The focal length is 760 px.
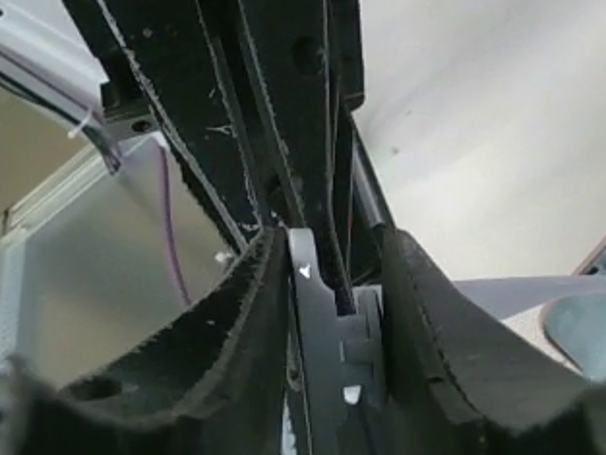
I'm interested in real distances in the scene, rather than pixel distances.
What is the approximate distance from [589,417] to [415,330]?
0.063m

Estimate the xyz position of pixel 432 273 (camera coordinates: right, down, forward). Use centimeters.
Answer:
(2.0, 0.7, 11.4)

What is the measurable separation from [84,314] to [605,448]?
32.72 inches

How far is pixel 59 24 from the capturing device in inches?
19.58

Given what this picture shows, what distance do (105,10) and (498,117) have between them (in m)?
0.452

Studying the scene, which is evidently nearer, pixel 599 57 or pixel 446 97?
pixel 599 57

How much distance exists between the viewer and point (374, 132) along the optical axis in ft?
2.149

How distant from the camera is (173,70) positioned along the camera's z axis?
0.172 m

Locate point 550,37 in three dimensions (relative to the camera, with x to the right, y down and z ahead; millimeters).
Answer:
(193, -148, 569)

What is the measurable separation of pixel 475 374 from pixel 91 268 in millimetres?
821

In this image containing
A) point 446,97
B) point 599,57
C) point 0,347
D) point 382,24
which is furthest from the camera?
point 0,347

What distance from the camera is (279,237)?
5.34 inches

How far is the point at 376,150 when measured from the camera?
2.109ft

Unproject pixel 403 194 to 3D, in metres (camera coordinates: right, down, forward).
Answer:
(0.080, -0.027, 0.600)

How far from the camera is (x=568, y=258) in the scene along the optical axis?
0.480 m

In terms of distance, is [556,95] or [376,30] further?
[376,30]

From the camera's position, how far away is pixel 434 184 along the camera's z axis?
58.4cm

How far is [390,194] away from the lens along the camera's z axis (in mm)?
610

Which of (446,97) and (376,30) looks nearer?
(446,97)

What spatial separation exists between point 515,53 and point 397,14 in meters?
0.159

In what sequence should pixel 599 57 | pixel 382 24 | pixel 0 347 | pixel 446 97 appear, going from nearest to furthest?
pixel 599 57 → pixel 446 97 → pixel 382 24 → pixel 0 347

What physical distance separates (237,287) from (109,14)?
8.2 cm

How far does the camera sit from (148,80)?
172mm
